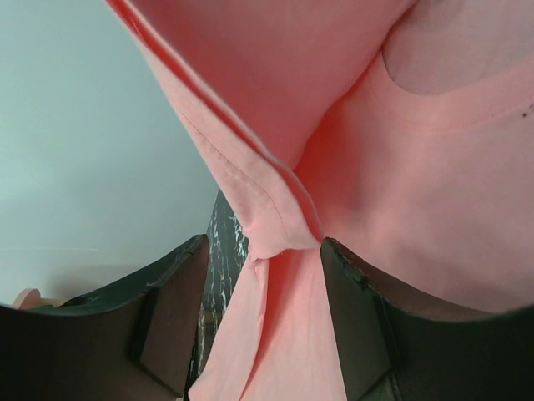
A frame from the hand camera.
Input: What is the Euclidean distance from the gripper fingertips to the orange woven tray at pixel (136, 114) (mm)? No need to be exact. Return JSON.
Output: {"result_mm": null}
